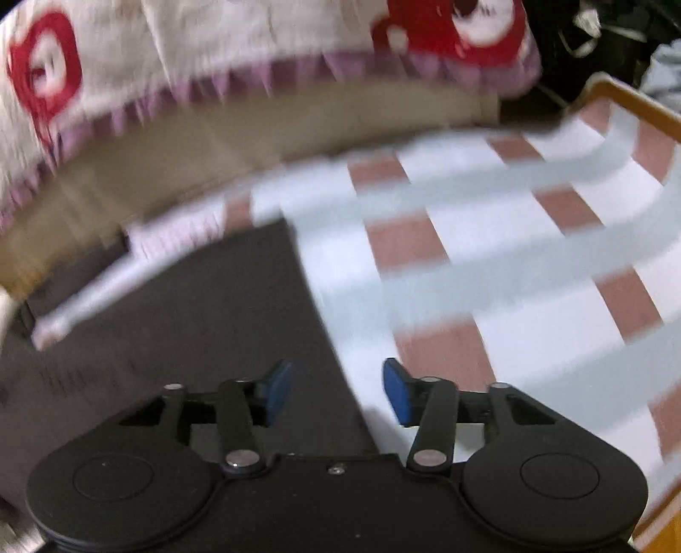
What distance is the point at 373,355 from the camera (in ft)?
0.905

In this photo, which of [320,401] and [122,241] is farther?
[122,241]

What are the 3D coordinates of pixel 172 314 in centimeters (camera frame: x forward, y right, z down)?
(34.5, -19.9, 1.5)

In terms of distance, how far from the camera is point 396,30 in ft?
0.980

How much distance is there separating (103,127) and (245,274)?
32.3 centimetres

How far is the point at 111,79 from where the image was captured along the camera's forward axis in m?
0.275

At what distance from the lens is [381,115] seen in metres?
0.409

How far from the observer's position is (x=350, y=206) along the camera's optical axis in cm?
37.4

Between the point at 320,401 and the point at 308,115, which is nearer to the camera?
the point at 320,401

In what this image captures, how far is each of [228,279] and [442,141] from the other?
0.358 meters

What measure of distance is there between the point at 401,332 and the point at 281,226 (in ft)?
0.664

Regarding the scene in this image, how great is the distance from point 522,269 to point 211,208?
427 mm

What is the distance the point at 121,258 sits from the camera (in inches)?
16.57

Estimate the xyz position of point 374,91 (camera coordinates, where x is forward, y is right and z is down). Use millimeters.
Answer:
(375, 51, -293)

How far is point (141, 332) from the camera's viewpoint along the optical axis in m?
0.340

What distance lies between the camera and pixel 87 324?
0.377m

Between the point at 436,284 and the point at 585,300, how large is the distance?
15.8 cm

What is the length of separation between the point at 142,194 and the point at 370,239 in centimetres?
42.0

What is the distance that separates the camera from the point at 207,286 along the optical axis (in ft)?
1.169

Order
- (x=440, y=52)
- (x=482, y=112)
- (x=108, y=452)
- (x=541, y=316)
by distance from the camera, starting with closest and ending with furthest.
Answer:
(x=108, y=452), (x=541, y=316), (x=440, y=52), (x=482, y=112)

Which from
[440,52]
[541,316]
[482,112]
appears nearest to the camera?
[541,316]

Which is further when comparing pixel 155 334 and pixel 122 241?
pixel 122 241

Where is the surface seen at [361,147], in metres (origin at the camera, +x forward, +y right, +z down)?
(0.438, 0.035, -0.231)
